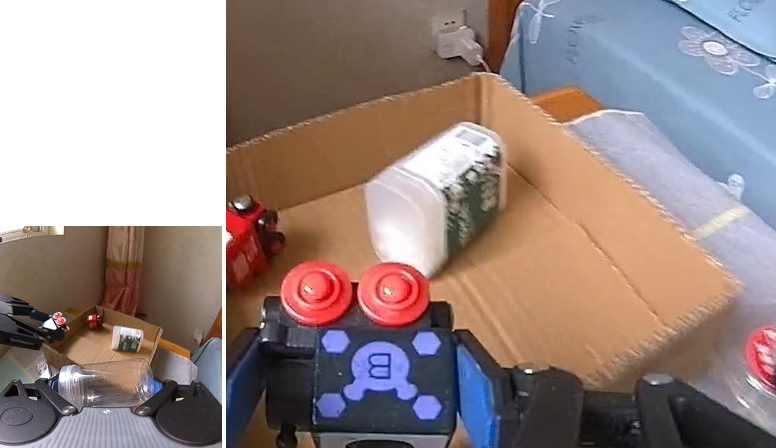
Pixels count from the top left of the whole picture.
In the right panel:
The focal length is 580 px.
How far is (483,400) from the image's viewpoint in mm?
115

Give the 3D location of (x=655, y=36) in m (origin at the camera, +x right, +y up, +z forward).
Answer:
(0.276, 0.308, 0.924)

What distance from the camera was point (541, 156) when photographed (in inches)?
15.20

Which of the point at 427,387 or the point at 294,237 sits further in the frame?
the point at 294,237

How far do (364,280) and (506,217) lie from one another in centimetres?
24.9

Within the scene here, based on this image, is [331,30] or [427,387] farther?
[331,30]

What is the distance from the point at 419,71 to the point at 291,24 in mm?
328

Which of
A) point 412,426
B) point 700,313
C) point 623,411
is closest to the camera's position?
point 623,411

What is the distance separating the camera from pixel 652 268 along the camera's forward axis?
317 millimetres

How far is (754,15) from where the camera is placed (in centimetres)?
90.7

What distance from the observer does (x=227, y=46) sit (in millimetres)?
965

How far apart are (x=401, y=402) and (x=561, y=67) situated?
3.088ft

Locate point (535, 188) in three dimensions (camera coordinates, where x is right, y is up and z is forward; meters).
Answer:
(0.025, 0.025, 0.406)

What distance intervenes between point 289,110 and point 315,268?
42.79 inches

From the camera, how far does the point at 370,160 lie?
0.40 meters

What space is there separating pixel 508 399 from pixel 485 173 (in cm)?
23.6

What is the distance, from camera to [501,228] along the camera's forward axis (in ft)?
1.23

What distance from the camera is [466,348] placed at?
13.4cm

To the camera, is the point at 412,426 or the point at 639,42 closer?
the point at 412,426

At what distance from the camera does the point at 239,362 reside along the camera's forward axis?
0.11 metres

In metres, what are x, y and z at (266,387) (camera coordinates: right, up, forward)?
(-0.055, -0.040, 0.128)

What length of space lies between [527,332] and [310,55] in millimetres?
951

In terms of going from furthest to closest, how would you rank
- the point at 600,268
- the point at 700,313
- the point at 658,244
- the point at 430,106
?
the point at 430,106, the point at 600,268, the point at 658,244, the point at 700,313
